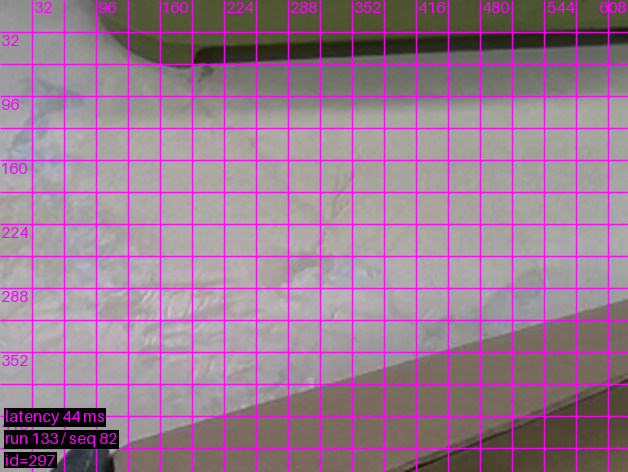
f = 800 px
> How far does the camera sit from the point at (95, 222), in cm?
approximately 36.2 centimeters
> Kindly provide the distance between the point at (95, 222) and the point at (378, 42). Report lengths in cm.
approximately 17.8 centimeters
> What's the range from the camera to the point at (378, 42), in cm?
approximately 43.7 centimeters
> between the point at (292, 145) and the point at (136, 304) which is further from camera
the point at (292, 145)
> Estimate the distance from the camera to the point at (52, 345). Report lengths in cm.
approximately 32.9 centimeters
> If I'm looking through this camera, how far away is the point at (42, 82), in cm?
approximately 39.9 centimeters
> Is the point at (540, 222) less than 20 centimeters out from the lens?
no
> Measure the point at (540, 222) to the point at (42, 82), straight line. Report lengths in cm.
approximately 25.1 centimeters
